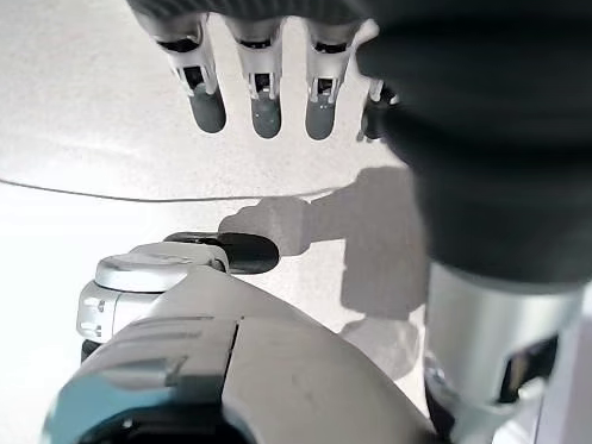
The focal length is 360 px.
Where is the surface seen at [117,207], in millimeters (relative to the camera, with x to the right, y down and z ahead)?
(-305, -24, 620)

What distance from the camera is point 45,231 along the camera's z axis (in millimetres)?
600

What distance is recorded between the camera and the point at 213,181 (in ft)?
2.162

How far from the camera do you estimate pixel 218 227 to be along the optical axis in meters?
0.661

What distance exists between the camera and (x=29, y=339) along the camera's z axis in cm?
59.0

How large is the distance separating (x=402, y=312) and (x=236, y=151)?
45.5cm

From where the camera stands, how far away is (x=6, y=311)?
58.5cm

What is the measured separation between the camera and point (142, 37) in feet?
2.076

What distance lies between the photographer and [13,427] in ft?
1.899

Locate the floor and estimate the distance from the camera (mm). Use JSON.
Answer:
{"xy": [18, 100], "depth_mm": 596}

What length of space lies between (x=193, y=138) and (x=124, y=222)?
7.38 inches

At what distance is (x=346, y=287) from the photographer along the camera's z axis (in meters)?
0.718

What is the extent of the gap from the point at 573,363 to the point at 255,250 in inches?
19.54

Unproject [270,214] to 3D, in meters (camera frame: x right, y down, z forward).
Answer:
(-0.048, -0.013, 0.686)

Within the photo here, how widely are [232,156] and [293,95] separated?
0.539ft
